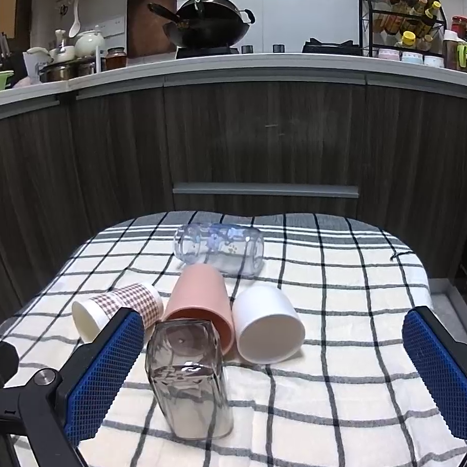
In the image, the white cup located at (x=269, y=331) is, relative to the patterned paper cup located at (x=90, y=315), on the right.
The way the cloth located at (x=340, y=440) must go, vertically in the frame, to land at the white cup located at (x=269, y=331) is up.
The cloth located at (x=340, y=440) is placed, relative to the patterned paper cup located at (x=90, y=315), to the right in this shot.
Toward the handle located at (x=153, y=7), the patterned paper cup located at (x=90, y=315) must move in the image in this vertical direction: up.
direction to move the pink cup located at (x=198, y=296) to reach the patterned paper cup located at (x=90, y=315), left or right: left
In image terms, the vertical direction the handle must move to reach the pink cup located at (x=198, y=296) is down.
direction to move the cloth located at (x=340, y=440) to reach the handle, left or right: left
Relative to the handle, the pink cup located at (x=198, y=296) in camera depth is closer.
